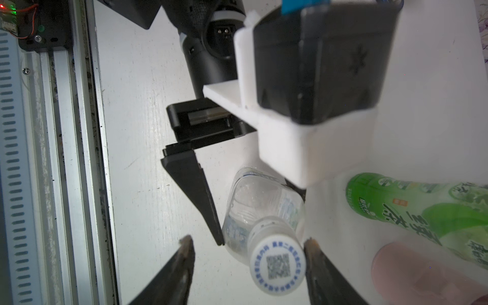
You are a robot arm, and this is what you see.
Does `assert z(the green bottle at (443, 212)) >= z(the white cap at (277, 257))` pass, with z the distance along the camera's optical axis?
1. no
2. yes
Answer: 2.
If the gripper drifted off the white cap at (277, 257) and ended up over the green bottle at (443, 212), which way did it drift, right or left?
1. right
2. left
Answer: 1.
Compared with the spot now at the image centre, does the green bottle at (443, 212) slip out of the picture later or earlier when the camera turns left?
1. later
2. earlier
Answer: 2.
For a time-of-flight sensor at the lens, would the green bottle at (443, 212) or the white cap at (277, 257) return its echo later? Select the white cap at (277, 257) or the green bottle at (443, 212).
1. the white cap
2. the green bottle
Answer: 2.
